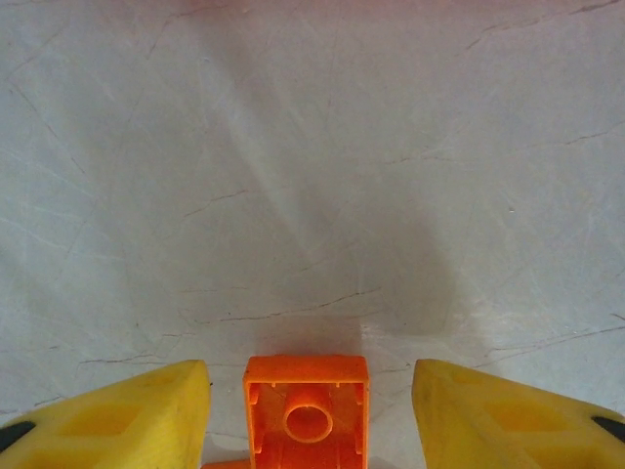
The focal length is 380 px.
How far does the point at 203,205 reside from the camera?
0.319 ft

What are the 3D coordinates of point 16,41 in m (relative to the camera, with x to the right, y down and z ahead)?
(-0.067, -0.045, 0.088)

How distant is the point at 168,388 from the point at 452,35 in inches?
3.74

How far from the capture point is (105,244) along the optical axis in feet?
0.33

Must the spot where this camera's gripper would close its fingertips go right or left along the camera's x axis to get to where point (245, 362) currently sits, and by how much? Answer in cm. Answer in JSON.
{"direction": "left", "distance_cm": 1.8}

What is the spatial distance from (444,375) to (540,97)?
0.07 meters

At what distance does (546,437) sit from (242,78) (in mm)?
90

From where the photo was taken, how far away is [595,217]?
0.308ft

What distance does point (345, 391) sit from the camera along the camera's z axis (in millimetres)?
100

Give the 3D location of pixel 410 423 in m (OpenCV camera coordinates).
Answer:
(0.031, 0.056, 0.115)

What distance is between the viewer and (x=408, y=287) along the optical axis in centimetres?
10.2

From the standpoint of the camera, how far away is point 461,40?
0.275 feet

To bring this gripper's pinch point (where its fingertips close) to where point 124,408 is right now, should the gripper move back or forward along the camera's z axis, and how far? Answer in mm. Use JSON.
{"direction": "back", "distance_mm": 23}

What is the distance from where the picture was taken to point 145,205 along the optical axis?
0.10m

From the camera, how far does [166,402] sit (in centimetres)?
6.9

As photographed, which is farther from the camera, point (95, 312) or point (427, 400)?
point (95, 312)

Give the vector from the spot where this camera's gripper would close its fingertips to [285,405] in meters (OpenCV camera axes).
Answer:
(-0.006, 0.010, 0.009)

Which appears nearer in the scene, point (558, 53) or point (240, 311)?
point (558, 53)

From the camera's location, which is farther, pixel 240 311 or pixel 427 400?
pixel 240 311

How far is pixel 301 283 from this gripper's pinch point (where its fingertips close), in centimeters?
2.4

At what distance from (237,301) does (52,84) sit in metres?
0.07

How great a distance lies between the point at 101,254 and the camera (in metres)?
0.10

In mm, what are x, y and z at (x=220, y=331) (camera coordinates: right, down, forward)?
(-24, 27, 108)

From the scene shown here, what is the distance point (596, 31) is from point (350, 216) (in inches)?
2.61

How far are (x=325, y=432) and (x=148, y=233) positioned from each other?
0.230 feet
